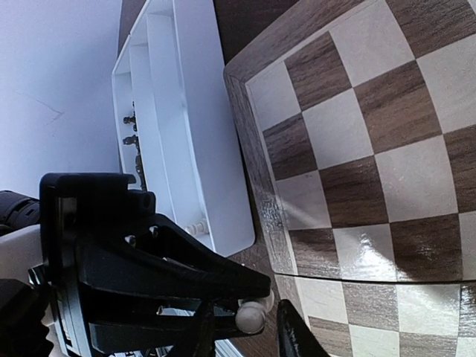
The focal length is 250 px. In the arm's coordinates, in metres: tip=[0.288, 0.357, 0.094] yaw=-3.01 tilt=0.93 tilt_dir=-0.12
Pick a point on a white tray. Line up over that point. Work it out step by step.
White tray: at (169, 67)
Going straight down, the gripper lands at: (246, 311)
Error right in the picture: about -0.201 m
Error up in the picture: about 0.139 m
Picture right, in the arm's axes = (cos(yaw), sin(yaw)) = (cos(-3.01), sin(-3.01)) = (-0.991, -0.131)
Picture up, in the arm's axes = (-sin(yaw), cos(yaw)) = (0.131, -0.991)
Move = error right * picture right + error up * picture up = -0.201 * (-0.991, -0.131) + 0.139 * (0.131, -0.991) = (0.217, -0.111) m
Target = tip + move = (0.288, 0.357) + (0.217, -0.111) = (0.505, 0.246) m
Distance to move = sqrt(0.217^2 + (-0.111)^2) = 0.244 m
Lined up to begin with (within 0.02 m)? 0.244 >= 0.02, so no
